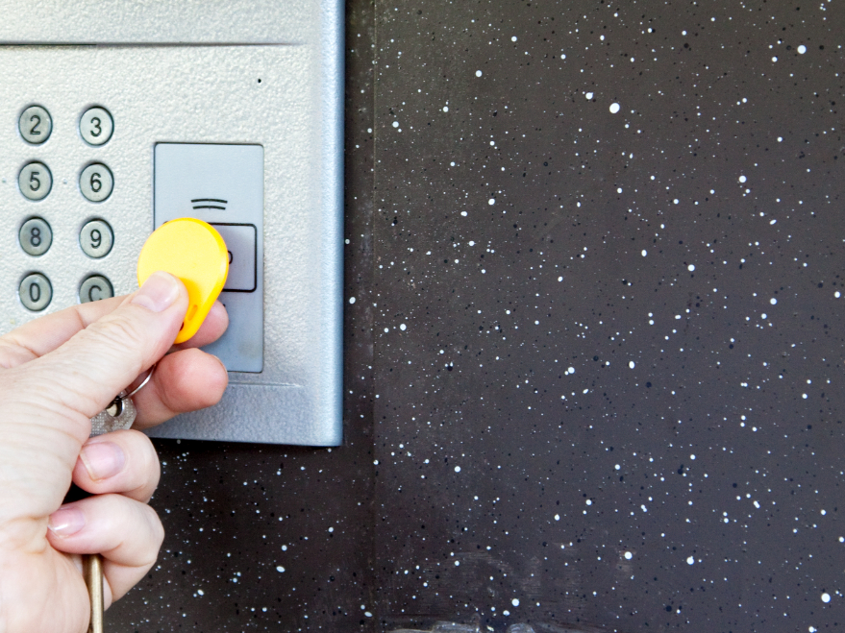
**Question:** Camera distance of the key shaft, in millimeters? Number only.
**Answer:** 378

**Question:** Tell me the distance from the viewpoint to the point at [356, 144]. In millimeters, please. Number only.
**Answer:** 438

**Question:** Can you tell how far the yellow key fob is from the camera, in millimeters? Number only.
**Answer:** 408

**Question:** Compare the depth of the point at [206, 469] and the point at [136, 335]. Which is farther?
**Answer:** point at [206, 469]

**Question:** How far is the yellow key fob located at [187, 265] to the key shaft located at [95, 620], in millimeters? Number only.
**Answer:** 115

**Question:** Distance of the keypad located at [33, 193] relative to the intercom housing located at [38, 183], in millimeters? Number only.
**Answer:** 4

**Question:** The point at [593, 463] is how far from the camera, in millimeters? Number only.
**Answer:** 422

